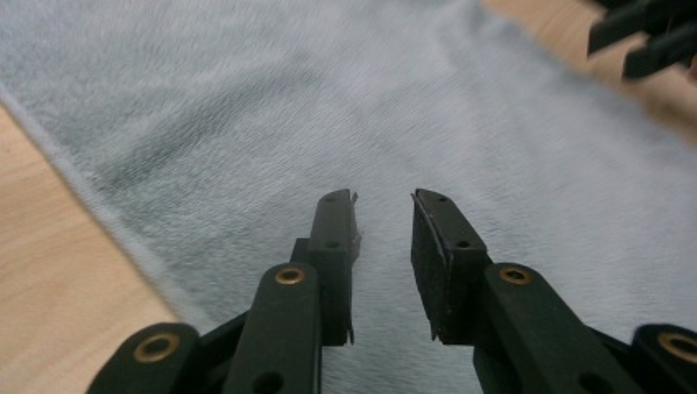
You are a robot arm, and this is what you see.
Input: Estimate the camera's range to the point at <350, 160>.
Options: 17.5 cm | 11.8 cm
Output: 17.5 cm
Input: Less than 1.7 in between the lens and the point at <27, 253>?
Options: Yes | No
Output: No
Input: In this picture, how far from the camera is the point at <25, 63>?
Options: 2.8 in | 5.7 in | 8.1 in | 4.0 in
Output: 5.7 in
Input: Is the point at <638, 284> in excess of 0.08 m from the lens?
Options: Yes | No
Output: Yes
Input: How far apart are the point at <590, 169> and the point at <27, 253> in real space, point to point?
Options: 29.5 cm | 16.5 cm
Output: 29.5 cm
